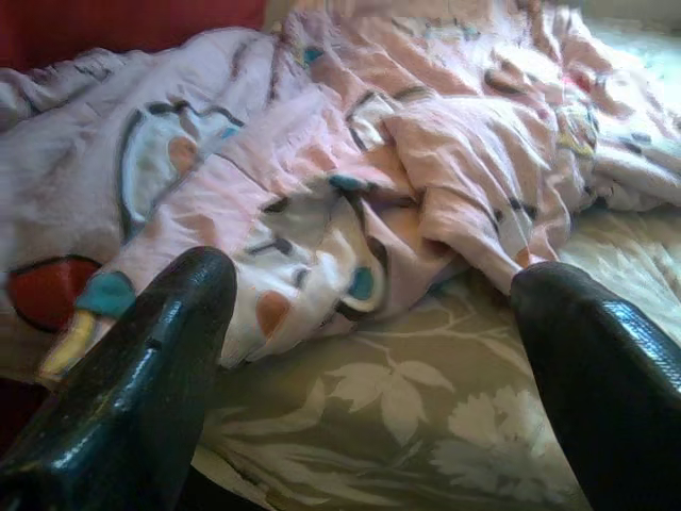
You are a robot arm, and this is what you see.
Query: Find the distance between the spot at pixel (419, 179) and the camera.
(A) 33.1 centimeters
(B) 129.9 centimeters
(C) 65.6 centimeters
Result: A
Query: distance from camera to the spot at pixel (285, 91)?
(A) 51.4 centimeters
(B) 98.9 centimeters
Result: A
Query: Please tell me the depth of the spot at pixel (513, 145) as seen from the camera.
(A) 22.5 centimeters
(B) 36.5 centimeters
Result: B
